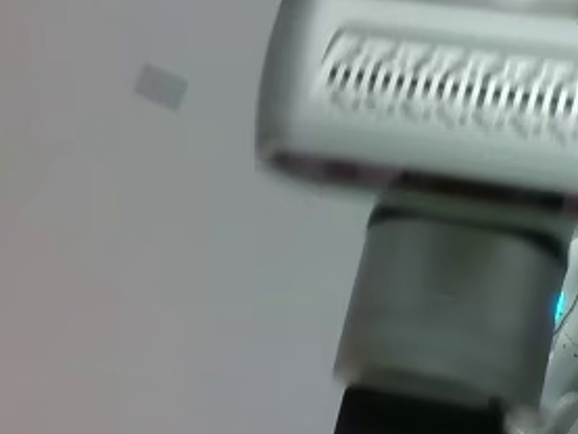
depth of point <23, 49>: 80.9 cm
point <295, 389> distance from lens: 80.5 cm
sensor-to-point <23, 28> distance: 80.9 cm
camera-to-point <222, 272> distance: 80.5 cm
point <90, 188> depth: 81.0 cm
